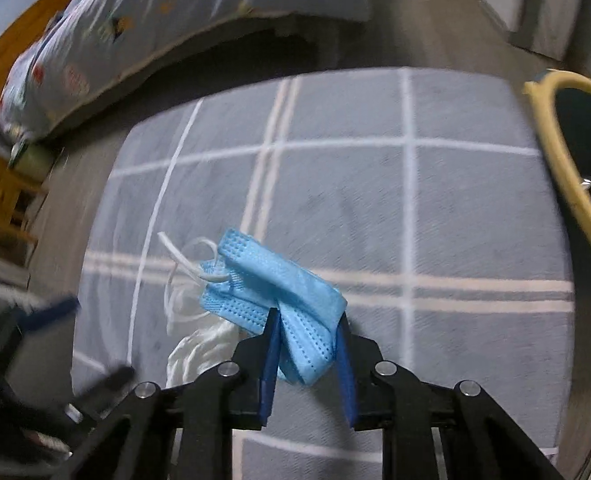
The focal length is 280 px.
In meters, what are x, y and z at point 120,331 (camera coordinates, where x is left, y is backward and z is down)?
(0.185, -0.234, 0.093)

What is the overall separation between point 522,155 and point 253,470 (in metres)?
0.343

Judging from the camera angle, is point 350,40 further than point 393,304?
Yes

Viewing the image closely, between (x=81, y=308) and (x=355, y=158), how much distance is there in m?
0.362

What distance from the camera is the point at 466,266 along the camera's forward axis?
163mm

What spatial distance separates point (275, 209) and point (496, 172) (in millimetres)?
188

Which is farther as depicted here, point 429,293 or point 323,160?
point 323,160

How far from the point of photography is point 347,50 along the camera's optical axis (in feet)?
1.922

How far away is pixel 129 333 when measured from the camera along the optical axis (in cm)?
23.0

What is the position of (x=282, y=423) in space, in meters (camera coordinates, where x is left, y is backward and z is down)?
(0.011, -0.164, 0.131)

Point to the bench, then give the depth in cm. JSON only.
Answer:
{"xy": [466, 209], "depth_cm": 17.5}

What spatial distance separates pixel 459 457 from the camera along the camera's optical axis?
0.043 metres

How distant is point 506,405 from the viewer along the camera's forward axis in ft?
0.386

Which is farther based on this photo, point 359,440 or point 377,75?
point 377,75

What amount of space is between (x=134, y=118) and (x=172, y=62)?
0.999 feet

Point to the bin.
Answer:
(552, 148)

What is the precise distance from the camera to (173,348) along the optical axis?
210mm

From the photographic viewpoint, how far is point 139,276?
9.77 inches

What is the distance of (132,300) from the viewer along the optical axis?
241 mm
